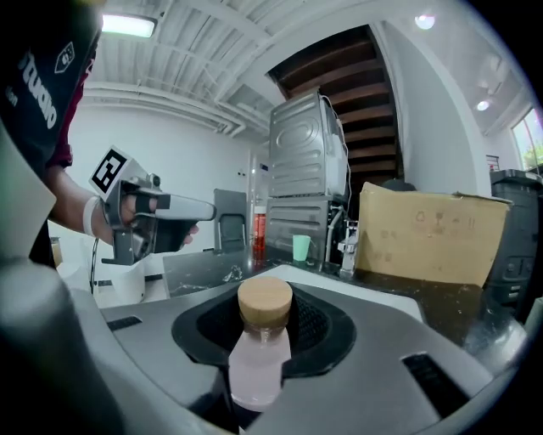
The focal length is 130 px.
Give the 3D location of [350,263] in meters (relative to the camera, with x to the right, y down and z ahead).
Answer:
(0.252, 0.150, 0.358)

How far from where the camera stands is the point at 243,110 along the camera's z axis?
1585 mm

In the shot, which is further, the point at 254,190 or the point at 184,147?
the point at 254,190

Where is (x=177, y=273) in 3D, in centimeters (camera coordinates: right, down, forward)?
(-28.4, 17.0, 31.9)

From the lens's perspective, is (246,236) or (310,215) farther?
(246,236)

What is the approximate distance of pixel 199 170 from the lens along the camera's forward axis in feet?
6.02

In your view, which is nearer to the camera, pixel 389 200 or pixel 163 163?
pixel 389 200

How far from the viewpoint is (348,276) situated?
13.41 inches

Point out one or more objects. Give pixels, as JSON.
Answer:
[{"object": "bottle", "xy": [260, 361]}]

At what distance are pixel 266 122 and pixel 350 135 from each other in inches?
53.22

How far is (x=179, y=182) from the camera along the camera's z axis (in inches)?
64.05

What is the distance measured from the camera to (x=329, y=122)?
2.473 feet

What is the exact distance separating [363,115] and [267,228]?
69.09 inches

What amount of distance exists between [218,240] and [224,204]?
591mm

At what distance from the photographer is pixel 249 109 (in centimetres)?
154.0

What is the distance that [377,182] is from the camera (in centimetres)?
176.4

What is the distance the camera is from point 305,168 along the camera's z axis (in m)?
0.81

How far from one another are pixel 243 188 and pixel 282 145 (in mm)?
1659
